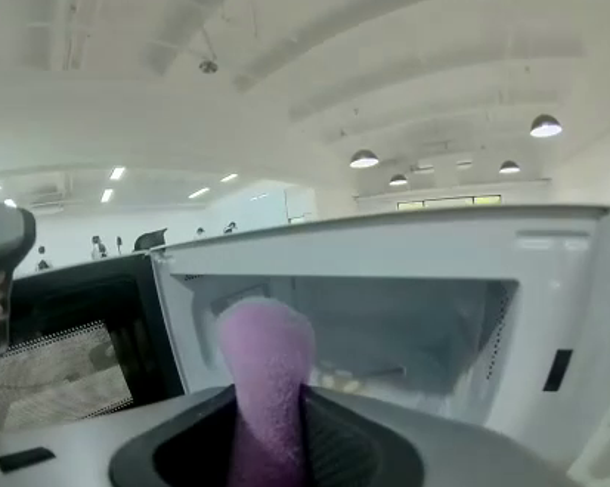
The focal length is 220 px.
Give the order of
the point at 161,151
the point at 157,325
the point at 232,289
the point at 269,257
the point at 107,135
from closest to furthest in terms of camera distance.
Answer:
1. the point at 269,257
2. the point at 157,325
3. the point at 232,289
4. the point at 107,135
5. the point at 161,151

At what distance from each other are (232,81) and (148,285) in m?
4.355

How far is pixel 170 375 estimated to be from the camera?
217 mm

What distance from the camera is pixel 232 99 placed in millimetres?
3661

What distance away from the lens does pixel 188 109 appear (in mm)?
3028

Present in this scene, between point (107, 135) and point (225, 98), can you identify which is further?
point (225, 98)

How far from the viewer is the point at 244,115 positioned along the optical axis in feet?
12.801

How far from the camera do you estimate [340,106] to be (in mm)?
4454

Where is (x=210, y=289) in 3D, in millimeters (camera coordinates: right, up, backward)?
(-130, -63, -283)

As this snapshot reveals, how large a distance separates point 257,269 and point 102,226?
7.840m

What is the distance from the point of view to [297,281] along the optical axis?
454 millimetres

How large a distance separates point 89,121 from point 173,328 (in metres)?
3.486

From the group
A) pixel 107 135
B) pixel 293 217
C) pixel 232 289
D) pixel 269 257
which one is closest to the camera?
pixel 269 257

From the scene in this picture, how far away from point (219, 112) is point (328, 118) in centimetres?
247.3

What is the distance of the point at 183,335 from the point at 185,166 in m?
3.582

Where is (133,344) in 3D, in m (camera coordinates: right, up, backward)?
(-0.192, -0.111, -0.188)

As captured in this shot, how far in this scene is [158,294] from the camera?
0.706 ft

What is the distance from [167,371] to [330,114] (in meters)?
5.436

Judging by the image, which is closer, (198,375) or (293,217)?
(198,375)

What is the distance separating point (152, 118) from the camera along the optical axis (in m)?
2.607

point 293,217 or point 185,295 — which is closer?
point 185,295

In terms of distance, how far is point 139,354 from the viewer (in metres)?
0.191

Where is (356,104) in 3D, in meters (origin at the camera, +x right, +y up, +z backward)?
(1.125, 2.886, -4.369)
